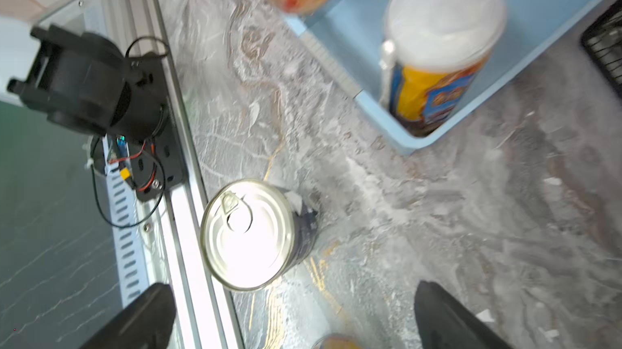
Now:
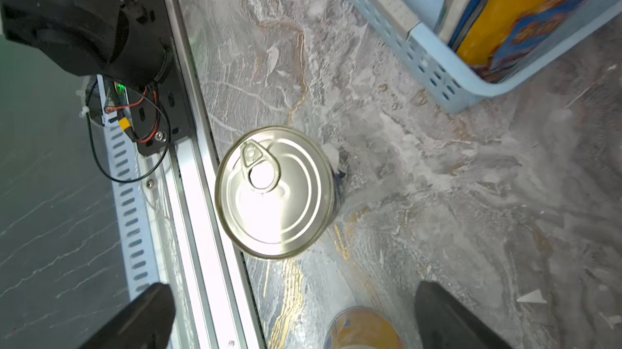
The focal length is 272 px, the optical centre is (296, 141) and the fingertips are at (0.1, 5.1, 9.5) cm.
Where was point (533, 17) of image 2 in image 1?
[439, 90]
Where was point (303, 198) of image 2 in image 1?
[271, 238]
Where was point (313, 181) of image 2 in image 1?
[279, 224]
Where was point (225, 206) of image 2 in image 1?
[209, 247]
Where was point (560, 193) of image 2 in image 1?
[498, 221]
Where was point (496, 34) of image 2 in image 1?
[418, 100]
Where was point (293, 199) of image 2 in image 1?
[264, 239]
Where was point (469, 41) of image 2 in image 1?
[402, 104]
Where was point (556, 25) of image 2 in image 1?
[463, 91]
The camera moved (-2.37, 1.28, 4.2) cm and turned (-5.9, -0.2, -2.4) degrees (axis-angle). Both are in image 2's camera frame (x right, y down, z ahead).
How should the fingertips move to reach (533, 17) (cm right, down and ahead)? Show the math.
Match in image 1: (439, 90)
Lens distortion: small
Without the rotation = (439, 90) rotated by (5.9, 0.2, 2.4) degrees = (446, 67)
Shift in x = 446 - 533 = -87 px
Pixels from centre = 446 - 296 = 150 px
Depth = (focal length · move right - pixels from centre · move ahead) / shift = (272 · (-2.37) - 150 · 4.2) / (-87) = (-644.64 - 630) / (-87) = -1274.64 / (-87) = 14.7 cm
Right of the camera ≈ 12.9 cm
Down from the camera ≈ -6.3 cm
Offset = (right, down, depth) - fingertips = (12.9, -6.3, 14.7) - (0.1, 5.1, 9.5) = (12.8, -11.4, 5.2) cm
Between the fingers? no
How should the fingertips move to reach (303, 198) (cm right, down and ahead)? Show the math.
Match in image 1: (271, 238)
Lens distortion: small
Without the rotation = (271, 238) rotated by (5.9, 0.2, 2.4) degrees = (269, 206)
Shift in x = 269 - 303 = -34 px
Pixels from centre = 269 - 296 = -27 px
Depth = (focal length · move right - pixels from centre · move ahead) / shift = (272 · (-2.37) - (-27) · 4.2) / (-34) = (-644.64 - (-113.4)) / (-34) = -531.24 / (-34) = 15.6 cm
Right of the camera ≈ 0.4 cm
Down from the camera ≈ 3.1 cm
Offset = (right, down, depth) - fingertips = (0.4, 3.1, 15.6) - (0.1, 5.1, 9.5) = (0.3, -2.0, 6.1) cm
Between the fingers? no
